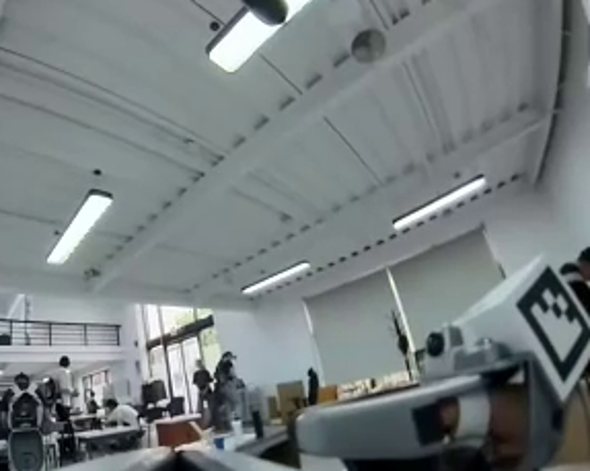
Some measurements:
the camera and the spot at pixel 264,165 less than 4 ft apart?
No
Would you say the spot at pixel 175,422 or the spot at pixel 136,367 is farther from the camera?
The spot at pixel 136,367, it's more distant.
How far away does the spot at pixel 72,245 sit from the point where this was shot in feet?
The depth is 7.4 ft.
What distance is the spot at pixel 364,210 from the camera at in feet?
I'd say 12.9 ft.
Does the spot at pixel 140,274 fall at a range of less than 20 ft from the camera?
Yes
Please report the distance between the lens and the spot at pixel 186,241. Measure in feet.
The spot at pixel 186,241 sits about 11.6 ft away.
